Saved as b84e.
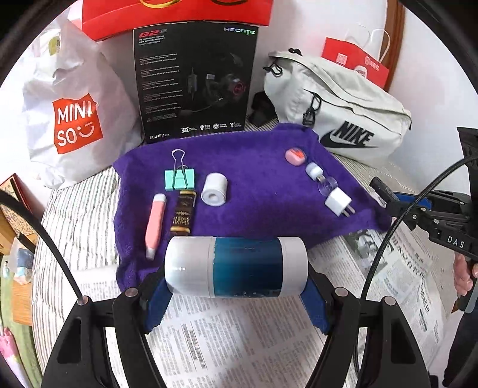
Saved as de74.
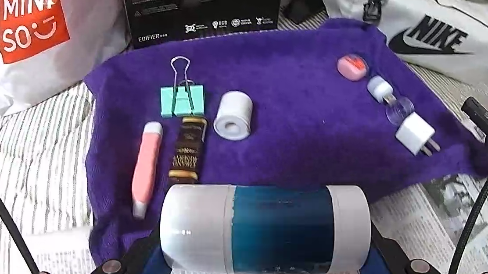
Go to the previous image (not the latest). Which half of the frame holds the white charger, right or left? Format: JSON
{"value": "right"}
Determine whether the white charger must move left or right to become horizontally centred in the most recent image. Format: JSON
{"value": "left"}
